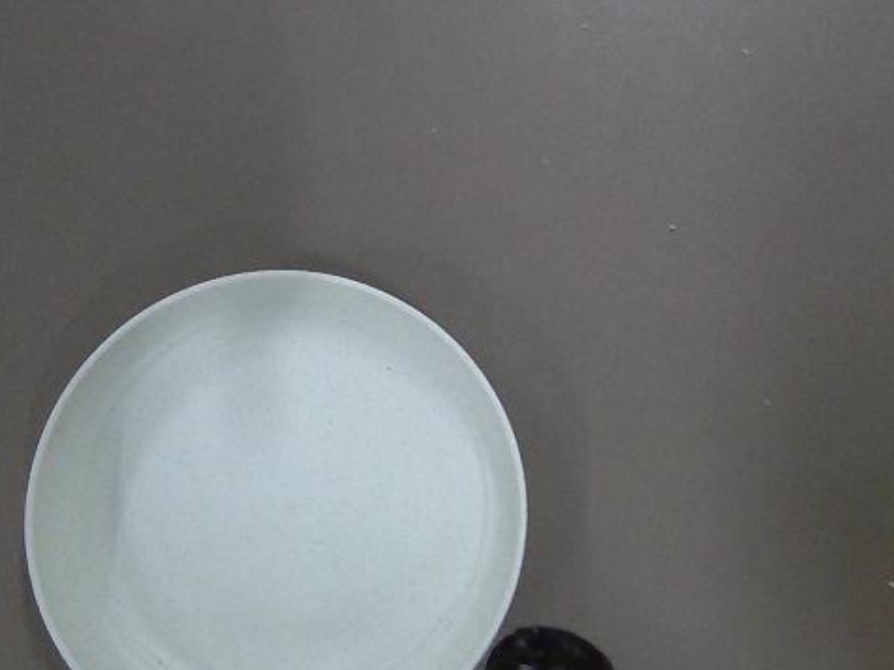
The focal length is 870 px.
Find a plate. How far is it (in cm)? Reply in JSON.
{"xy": [275, 524], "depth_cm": 37.3}
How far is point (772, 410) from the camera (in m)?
0.404
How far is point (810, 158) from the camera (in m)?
0.417
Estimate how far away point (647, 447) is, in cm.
39.6
